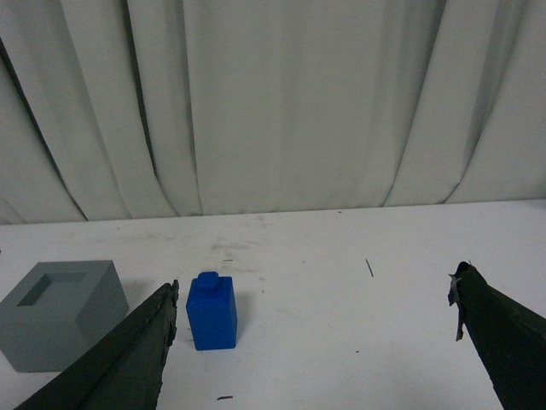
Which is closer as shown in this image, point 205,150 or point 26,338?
point 26,338

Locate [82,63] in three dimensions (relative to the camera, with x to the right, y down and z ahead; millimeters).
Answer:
(-248, -189, 437)

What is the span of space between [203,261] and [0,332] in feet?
0.818

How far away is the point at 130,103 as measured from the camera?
47.2 cm

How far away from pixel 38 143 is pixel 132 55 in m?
0.210

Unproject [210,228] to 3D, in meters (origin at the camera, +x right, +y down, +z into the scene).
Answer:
(-0.109, 0.034, 0.590)

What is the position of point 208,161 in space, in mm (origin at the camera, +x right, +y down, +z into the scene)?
(-104, -76, 545)

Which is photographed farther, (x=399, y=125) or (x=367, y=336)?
(x=399, y=125)

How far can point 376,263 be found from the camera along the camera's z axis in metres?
0.503

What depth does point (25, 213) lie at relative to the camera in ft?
1.972

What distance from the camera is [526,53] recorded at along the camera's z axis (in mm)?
465

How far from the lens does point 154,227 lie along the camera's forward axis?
59.8 centimetres

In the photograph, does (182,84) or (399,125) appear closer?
(182,84)

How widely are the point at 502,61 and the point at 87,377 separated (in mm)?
611

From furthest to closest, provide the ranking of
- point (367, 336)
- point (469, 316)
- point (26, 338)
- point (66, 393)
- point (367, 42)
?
1. point (367, 42)
2. point (367, 336)
3. point (26, 338)
4. point (469, 316)
5. point (66, 393)

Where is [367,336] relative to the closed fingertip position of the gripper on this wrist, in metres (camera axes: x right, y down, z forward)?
(0.101, 0.125, 0.291)

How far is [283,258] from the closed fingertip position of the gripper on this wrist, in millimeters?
420

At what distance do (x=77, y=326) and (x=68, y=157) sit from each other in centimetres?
30.9

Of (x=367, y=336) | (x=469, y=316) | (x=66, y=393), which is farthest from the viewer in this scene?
(x=367, y=336)

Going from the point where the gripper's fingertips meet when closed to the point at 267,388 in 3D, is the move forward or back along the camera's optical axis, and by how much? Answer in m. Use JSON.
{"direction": "forward", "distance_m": 0.241}

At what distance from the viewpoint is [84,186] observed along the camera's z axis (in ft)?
1.852

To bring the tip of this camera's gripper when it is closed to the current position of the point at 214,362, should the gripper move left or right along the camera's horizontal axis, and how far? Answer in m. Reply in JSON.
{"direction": "left", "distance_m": 0.072}

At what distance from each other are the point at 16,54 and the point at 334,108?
431 millimetres

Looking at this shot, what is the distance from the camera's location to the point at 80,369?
0.067 m

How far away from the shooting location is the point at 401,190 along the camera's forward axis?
608mm

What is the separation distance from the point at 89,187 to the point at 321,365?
461 millimetres

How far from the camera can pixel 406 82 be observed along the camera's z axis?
1.616 feet
